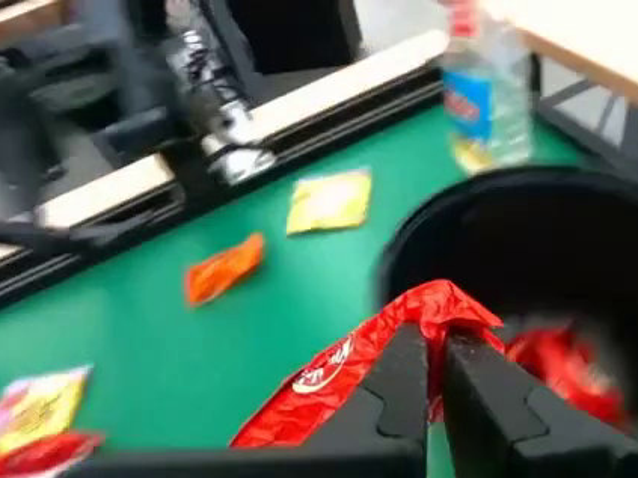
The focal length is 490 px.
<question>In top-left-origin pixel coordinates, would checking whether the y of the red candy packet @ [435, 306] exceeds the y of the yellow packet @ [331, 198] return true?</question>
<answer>Yes</answer>
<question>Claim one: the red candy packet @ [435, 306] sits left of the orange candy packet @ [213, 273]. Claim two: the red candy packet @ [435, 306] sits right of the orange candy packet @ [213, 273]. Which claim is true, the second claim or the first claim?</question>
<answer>The second claim</answer>
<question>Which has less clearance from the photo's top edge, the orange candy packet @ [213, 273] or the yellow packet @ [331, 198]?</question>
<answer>The yellow packet</answer>
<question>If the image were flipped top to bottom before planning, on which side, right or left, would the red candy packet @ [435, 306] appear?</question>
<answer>Right</answer>
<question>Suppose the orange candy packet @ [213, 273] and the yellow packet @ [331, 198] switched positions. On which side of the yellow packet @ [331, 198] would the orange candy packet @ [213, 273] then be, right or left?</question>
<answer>Right</answer>
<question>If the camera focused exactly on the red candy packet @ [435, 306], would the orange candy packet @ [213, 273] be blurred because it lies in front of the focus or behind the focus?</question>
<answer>Behind the focus</answer>
